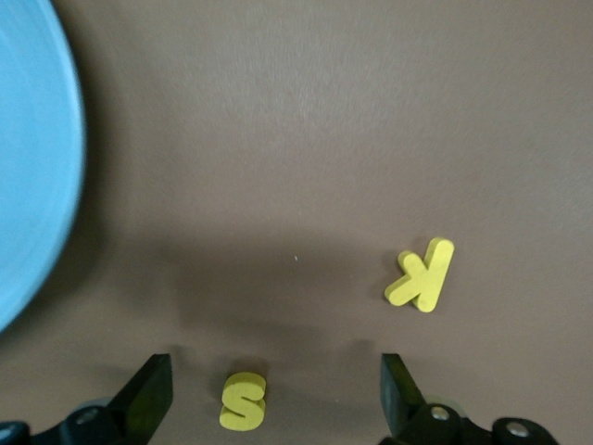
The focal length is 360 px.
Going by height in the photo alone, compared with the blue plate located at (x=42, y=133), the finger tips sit lower.
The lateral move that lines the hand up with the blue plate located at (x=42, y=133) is 3.4 inches to the left.
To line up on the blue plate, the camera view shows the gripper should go up.
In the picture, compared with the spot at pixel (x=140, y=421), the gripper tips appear higher.
